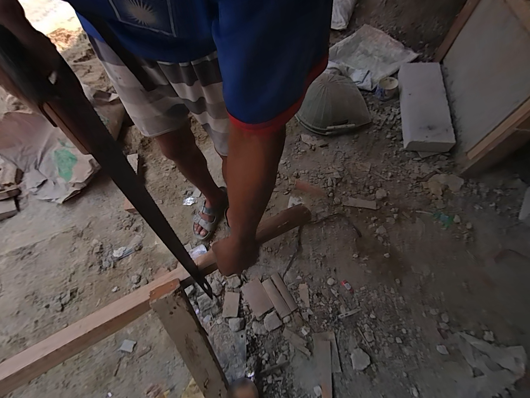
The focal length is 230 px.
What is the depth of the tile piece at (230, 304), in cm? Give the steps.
Edge pixels: (233, 292), (229, 318)
Physical size ≈ 10.2 cm
Apparent size = sqrt((233 - 229)^2 + (318 - 292)^2) = 26 px
Distance from the camera = focal length * physical size / apparent size = 230 * 10.2 / 26 = 90.2 cm
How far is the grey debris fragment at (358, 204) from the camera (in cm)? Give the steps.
Edge pixels: (342, 202), (378, 207)
Physical size ≈ 17.3 cm
Apparent size = sqrt((378 - 342)^2 + (207 - 202)^2) = 36 px
Distance from the camera = focal length * physical size / apparent size = 230 * 17.3 / 36 = 110.5 cm
